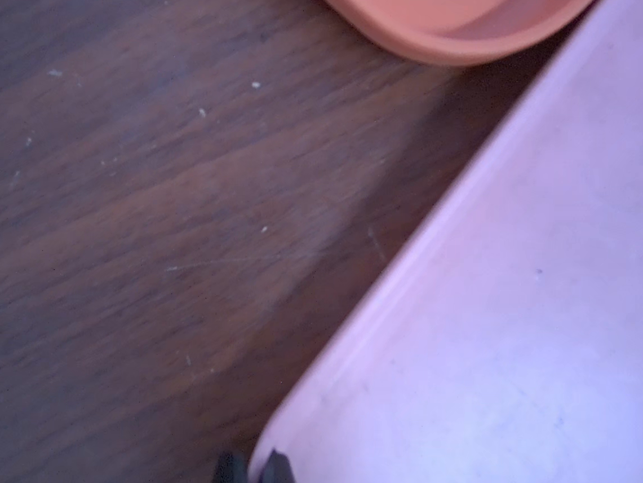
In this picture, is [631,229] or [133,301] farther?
[631,229]

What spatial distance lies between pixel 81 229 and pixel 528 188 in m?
0.111

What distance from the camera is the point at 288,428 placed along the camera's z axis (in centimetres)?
9.1

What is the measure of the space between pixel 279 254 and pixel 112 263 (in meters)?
0.042

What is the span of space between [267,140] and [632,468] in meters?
0.118

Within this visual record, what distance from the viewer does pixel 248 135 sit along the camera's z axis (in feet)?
0.302

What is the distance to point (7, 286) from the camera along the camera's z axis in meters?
0.082

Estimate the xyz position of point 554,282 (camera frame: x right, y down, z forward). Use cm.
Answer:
(5.5, 0.9, 10.7)

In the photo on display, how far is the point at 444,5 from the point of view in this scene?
96 millimetres

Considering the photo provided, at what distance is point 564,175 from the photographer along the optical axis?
0.106 meters

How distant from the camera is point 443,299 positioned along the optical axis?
101mm

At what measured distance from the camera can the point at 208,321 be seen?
3.64 inches

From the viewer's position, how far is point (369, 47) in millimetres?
97

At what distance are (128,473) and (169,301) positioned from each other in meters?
0.042

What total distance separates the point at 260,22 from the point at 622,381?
0.400ft

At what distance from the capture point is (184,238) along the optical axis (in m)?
0.090

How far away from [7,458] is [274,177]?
95mm

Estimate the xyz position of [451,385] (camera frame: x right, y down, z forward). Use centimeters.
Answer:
(3.1, 3.3, 10.4)

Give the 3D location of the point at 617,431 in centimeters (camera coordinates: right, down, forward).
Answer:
(7.0, 4.3, 11.2)

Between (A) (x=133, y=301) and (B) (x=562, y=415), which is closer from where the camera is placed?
(A) (x=133, y=301)
